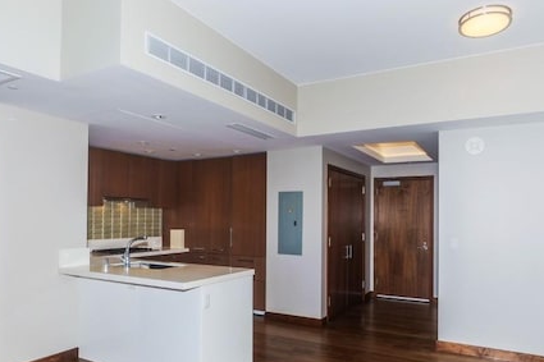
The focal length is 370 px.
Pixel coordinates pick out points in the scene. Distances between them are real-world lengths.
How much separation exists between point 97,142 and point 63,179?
1.34 m

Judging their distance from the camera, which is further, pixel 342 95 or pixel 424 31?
pixel 342 95

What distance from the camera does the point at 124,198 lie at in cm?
583

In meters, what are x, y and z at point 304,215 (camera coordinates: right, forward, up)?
(0.46, 5.21, -0.50)

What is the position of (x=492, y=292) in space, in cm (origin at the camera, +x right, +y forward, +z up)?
(234, 376, -119)

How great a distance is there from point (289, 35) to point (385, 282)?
507 cm

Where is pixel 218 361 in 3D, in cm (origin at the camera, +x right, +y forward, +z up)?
(-47, 321, -159)

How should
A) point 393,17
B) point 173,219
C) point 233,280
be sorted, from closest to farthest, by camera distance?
point 393,17, point 233,280, point 173,219

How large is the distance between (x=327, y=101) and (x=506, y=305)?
2918mm

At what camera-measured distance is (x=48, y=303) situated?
3.67 m

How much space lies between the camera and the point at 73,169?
3978 millimetres

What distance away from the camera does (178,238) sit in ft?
21.2

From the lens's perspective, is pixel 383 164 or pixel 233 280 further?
pixel 383 164

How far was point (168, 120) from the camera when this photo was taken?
12.9 ft

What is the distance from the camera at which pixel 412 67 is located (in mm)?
3824

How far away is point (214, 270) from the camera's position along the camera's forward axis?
12.2 ft

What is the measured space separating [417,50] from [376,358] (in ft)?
10.1

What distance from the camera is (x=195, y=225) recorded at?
6351 mm

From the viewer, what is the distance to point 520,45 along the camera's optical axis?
332cm

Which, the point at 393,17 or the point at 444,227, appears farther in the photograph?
the point at 444,227

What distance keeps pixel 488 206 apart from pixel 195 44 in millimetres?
3292

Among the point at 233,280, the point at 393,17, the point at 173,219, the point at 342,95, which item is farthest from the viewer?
the point at 173,219

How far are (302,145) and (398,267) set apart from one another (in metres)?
3.21
